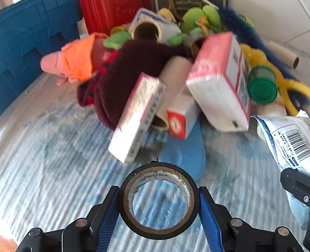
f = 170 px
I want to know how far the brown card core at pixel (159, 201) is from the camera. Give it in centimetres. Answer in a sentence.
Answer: The range from the camera to the brown card core at pixel (159, 201) is 15.9 cm.
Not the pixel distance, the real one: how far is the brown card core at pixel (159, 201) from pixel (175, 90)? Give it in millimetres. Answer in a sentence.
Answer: The estimated distance from pixel (175, 90) to the brown card core at pixel (159, 201) is 129 mm.
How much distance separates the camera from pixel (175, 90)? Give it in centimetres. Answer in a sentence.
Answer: The camera is separated from pixel (175, 90) by 19.9 cm.
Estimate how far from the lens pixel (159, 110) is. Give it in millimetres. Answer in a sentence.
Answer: Pixel (159, 110) has a depth from the camera of 188 mm.
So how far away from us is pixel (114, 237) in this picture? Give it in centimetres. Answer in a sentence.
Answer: The distance between the lens and pixel (114, 237) is 13.6 cm.
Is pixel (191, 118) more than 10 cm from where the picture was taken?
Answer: yes
